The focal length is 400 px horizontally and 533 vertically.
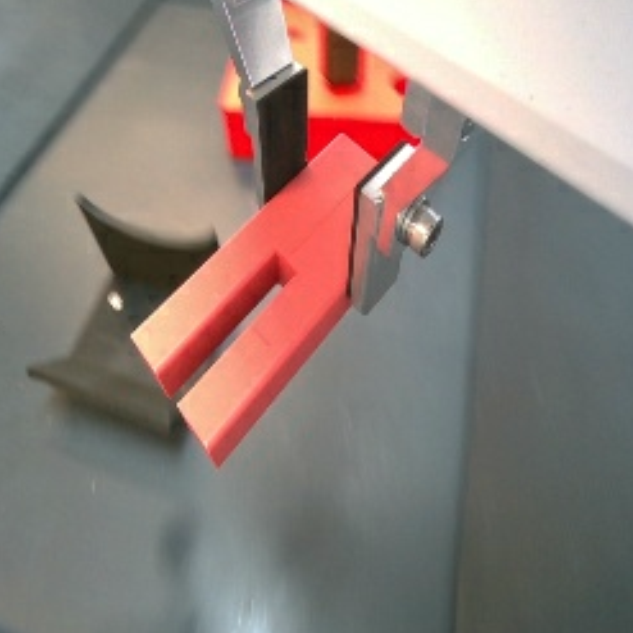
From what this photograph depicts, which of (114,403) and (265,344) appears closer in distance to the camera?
(265,344)

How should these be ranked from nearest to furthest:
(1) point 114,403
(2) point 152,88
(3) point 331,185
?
(3) point 331,185 < (1) point 114,403 < (2) point 152,88

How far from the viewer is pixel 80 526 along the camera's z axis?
0.913ft

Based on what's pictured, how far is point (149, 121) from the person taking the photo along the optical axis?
1.557ft

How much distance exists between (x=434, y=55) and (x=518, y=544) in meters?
0.275

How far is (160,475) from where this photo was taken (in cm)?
29.4

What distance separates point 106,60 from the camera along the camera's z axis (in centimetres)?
52.6

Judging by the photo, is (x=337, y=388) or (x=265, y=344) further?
(x=337, y=388)

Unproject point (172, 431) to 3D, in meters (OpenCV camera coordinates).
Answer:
(-0.112, 0.068, 0.309)

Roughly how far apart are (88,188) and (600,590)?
1.701 feet

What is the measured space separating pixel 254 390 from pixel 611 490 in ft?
0.958

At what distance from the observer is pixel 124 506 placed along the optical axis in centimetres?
28.5

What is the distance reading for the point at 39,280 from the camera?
0.372 m

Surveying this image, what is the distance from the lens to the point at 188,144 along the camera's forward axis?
1.493 feet

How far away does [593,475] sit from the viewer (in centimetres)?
29.0

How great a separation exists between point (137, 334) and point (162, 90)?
0.461 meters

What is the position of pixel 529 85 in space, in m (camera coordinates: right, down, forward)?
(0.030, -0.025, 0.058)

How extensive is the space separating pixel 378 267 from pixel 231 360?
0.159 feet

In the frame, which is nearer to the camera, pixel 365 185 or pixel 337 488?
pixel 365 185

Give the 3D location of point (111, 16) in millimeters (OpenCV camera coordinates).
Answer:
(-284, -312, 540)

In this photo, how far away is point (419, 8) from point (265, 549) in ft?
0.873

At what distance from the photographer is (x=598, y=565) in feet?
0.869

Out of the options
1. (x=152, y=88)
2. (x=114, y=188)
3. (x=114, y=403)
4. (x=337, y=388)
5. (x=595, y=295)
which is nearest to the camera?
(x=114, y=403)
